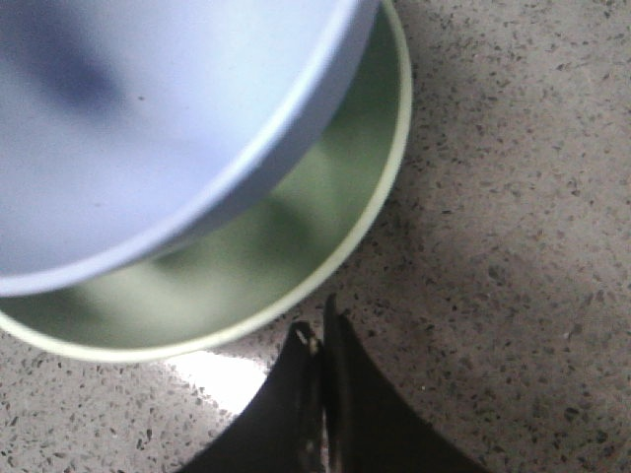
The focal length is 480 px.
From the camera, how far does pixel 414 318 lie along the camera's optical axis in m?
0.16

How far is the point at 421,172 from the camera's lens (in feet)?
0.56

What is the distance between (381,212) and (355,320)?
0.126 ft

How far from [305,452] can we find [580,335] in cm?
11.9

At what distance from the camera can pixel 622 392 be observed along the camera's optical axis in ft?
0.48

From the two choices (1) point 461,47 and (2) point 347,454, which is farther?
(1) point 461,47

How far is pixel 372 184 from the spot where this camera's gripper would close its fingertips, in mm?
43

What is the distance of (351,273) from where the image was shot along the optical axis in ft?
0.54

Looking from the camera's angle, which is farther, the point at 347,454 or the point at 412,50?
the point at 412,50

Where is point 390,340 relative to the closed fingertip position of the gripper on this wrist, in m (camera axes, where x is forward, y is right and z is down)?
(0.040, 0.022, 0.005)

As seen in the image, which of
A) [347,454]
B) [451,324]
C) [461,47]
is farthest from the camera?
[461,47]

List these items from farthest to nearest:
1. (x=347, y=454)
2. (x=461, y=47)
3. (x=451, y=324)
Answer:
(x=461, y=47) → (x=451, y=324) → (x=347, y=454)

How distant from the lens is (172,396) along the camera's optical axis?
16.0cm

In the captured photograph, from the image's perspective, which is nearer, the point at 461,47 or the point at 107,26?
the point at 107,26

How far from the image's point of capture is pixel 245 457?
0.06m

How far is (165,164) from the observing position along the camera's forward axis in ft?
0.46

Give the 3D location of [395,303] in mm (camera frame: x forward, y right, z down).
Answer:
(160, 27, 26)

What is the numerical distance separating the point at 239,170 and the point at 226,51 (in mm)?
76

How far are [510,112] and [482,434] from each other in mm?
108

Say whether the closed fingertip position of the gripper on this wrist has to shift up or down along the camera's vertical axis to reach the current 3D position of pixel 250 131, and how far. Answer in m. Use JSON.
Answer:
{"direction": "up", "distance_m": 0.056}

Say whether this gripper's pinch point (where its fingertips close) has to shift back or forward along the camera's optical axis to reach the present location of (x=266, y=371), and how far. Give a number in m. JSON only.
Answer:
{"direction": "forward", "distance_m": 0.042}

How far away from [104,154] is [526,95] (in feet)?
0.47

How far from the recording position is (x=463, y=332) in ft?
0.51

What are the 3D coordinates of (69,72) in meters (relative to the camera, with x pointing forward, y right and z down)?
(0.151, -0.075, -0.047)

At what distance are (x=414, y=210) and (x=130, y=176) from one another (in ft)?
0.30

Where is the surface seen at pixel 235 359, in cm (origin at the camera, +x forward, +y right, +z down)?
(16.1, -2.6, 4.4)

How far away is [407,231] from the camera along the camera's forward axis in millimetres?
166
